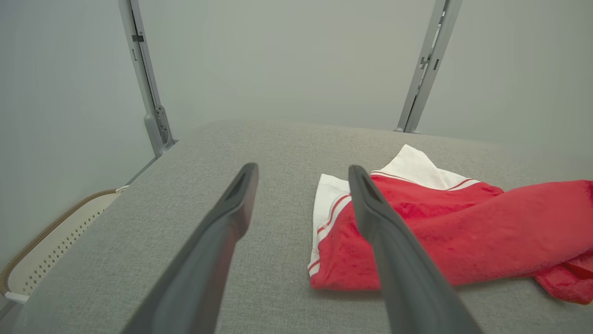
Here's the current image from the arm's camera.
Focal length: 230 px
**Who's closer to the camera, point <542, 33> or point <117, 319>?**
point <117, 319>

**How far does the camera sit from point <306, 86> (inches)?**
32.8 inches

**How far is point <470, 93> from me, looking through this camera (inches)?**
30.8 inches

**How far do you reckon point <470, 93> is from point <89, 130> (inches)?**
46.6 inches

